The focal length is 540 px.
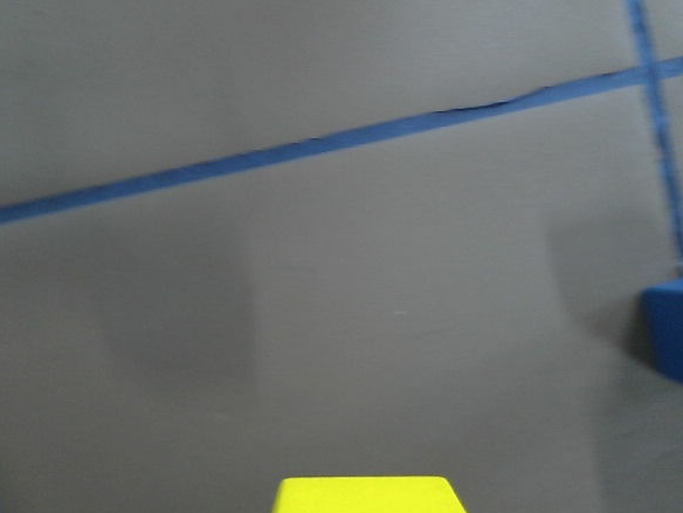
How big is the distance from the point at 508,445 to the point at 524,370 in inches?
1.63

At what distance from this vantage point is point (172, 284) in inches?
11.77

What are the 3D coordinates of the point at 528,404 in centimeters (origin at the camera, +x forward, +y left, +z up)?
(29.7, -10.1, -8.0)

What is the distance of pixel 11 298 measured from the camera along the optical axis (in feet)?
0.984

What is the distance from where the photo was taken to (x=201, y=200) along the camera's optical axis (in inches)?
11.79

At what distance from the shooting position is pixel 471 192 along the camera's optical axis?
0.298 meters

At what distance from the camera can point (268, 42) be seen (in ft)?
0.985

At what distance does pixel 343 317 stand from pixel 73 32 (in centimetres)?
22.0

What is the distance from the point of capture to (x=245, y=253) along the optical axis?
29.9cm

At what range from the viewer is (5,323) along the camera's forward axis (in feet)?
0.983

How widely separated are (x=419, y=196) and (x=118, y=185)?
166 mm

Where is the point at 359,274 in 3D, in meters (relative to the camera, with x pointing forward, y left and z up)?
(0.298, -0.010, -0.010)

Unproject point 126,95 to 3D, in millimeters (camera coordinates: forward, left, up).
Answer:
(301, 120, 90)

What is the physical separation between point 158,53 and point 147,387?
0.185m

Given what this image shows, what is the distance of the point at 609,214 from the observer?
298 mm

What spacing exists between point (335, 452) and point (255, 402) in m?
0.051

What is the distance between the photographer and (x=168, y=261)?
0.982 ft

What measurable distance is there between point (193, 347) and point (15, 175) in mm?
139
